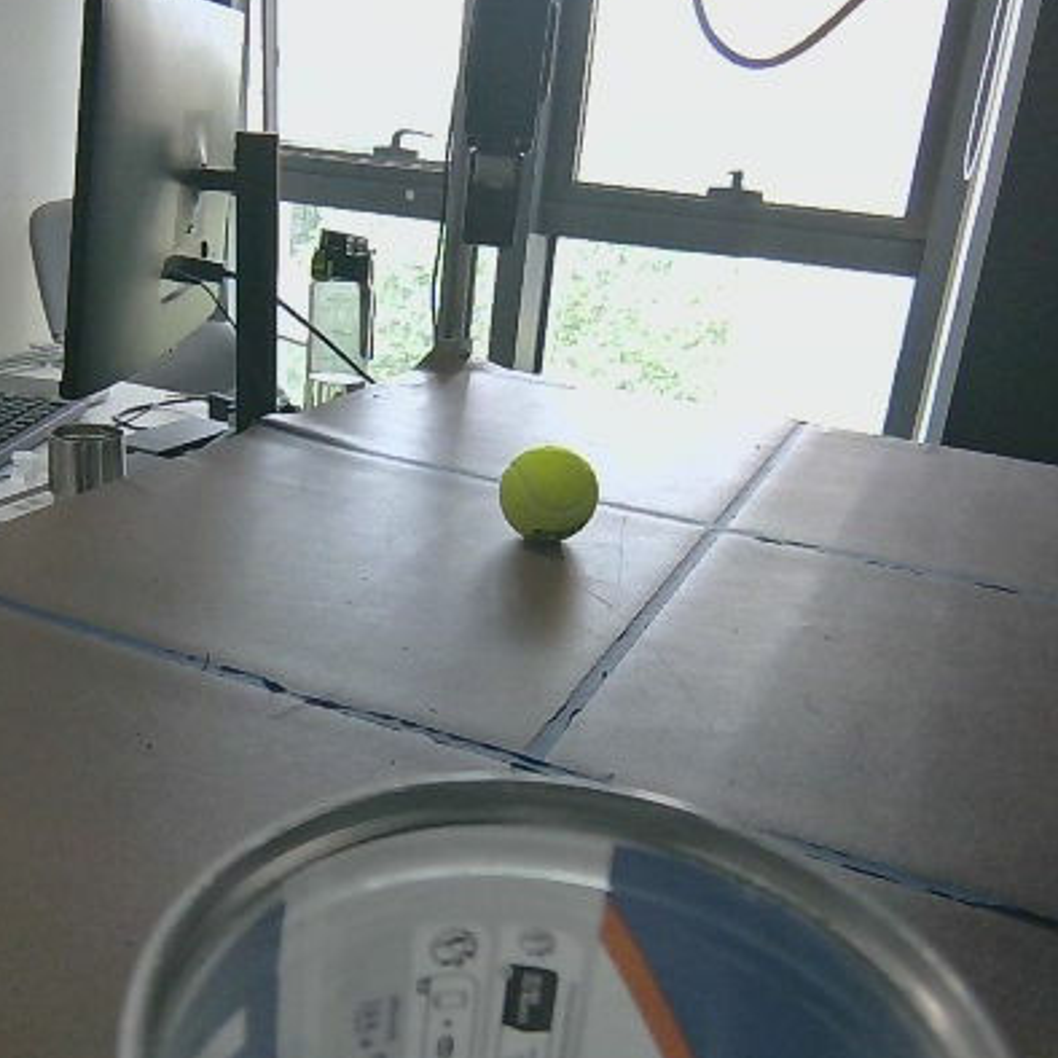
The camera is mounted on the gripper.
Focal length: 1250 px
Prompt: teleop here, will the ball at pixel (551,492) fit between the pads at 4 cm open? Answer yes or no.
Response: No

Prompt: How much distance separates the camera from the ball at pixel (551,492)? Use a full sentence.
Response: As far as I can tell, the ball at pixel (551,492) is 82.9 cm from the camera.

